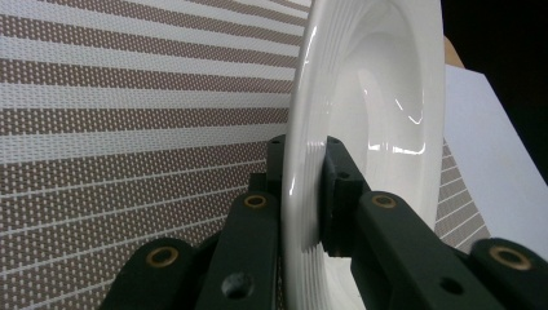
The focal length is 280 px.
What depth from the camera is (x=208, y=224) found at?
0.435 ft

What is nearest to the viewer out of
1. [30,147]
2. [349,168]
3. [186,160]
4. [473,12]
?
[349,168]

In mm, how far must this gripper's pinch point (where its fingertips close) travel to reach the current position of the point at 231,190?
50

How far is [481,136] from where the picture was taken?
0.382 metres

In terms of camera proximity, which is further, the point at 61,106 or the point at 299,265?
the point at 61,106

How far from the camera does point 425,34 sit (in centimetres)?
17.6

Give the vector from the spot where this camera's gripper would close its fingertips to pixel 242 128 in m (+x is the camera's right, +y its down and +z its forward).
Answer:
(-0.028, -0.018, 0.053)

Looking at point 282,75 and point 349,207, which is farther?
point 282,75

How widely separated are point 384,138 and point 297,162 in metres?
0.130

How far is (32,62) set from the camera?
11.8 cm

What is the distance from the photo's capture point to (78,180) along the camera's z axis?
0.111 metres

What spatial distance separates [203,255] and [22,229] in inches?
3.02

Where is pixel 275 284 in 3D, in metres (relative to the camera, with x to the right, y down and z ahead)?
(0.000, 0.025, 0.054)

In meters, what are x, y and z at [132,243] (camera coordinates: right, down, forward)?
(-0.057, 0.036, 0.113)

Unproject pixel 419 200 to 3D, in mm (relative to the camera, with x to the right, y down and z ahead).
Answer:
(103, 32, 197)

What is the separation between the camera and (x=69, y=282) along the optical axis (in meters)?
0.098

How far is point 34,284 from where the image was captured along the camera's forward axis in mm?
93

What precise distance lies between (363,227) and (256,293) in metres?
0.035

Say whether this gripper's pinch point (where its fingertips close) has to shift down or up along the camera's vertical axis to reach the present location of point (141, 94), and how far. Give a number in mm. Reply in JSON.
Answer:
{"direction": "up", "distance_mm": 32}

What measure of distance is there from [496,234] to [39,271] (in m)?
0.379

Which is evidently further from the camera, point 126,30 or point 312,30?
point 126,30

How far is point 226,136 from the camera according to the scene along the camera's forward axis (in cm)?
15.7

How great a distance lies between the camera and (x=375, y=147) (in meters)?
0.185

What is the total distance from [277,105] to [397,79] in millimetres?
80

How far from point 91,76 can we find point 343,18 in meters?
0.114

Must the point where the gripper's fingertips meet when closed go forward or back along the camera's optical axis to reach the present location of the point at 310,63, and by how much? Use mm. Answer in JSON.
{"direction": "back", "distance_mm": 34}

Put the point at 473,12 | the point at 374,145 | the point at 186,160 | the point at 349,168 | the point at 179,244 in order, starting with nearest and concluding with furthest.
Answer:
the point at 179,244 < the point at 349,168 < the point at 186,160 < the point at 374,145 < the point at 473,12
